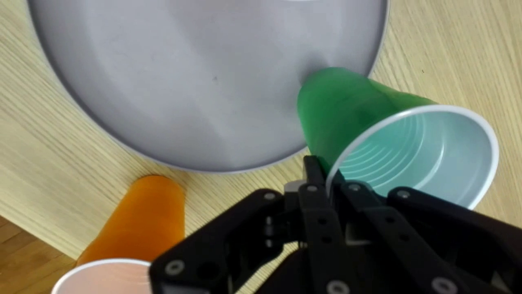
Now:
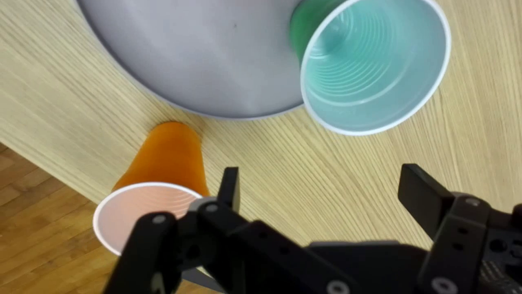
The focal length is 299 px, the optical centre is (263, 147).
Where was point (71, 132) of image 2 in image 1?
[48, 188]
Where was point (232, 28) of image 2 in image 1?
[213, 81]
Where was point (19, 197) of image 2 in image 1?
[20, 234]
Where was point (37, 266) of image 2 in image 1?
out of view
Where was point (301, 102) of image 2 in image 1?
[292, 152]
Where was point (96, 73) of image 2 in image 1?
[72, 129]
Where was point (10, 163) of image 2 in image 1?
hidden
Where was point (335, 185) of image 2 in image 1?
hidden
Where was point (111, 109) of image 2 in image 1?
[89, 164]
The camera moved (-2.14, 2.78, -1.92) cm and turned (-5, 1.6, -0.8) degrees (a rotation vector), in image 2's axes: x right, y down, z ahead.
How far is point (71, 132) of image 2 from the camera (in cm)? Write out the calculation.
In image 1: (48, 188)
Lens distortion: small
Without the rotation = (48, 188) rotated by (5, -1.6, 0.8) degrees = (36, 159)
Shift in x = 36 - 71 = -35 px
Pixels from centre = 36 - 263 = -227 px
Depth = (focal length * move right - pixels from centre * move ahead) / shift = (299 * (-2.14) - (-227) * (-1.92)) / (-35) = (-639.86 - 435.84) / (-35) = -1075.7 / (-35) = 30.7 cm
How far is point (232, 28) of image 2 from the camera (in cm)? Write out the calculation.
In image 1: (213, 81)
Lens distortion: small
Without the rotation = (213, 81) rotated by (5, -1.6, 0.8) degrees = (204, 52)
Shift in x = 204 - 232 = -28 px
Pixels from centre = 204 - 263 = -59 px
Depth = (focal length * move right - pixels from centre * move ahead) / shift = (299 * (-2.14) - (-59) * (-1.92)) / (-28) = (-639.86 - 113.28) / (-28) = -753.14 / (-28) = 26.9 cm
